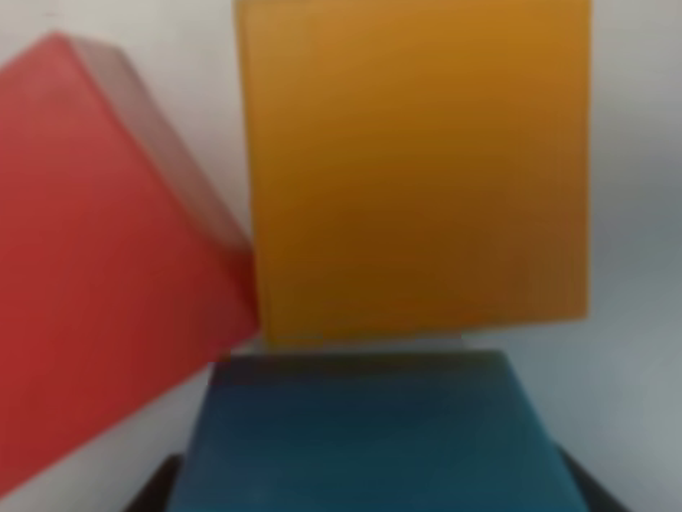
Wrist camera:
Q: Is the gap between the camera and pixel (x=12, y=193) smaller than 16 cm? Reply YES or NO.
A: YES
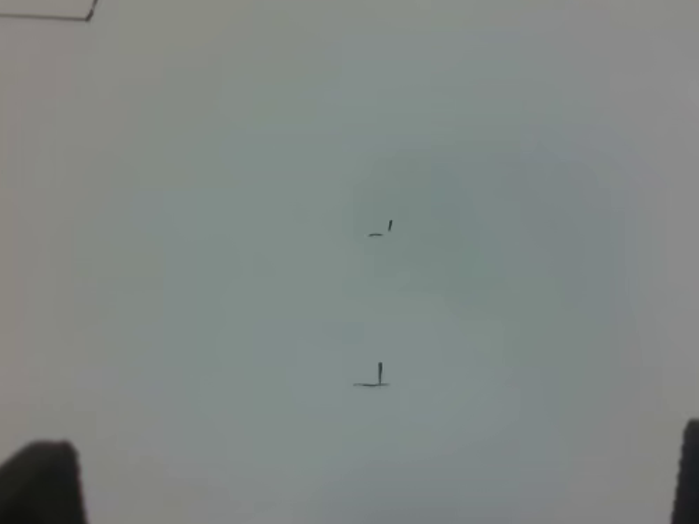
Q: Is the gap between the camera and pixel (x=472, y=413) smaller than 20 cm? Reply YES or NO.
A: NO
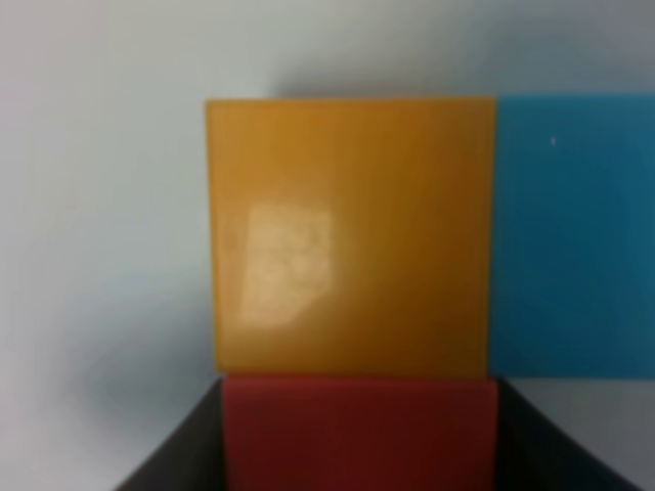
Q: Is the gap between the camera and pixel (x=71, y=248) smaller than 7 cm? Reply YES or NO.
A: NO
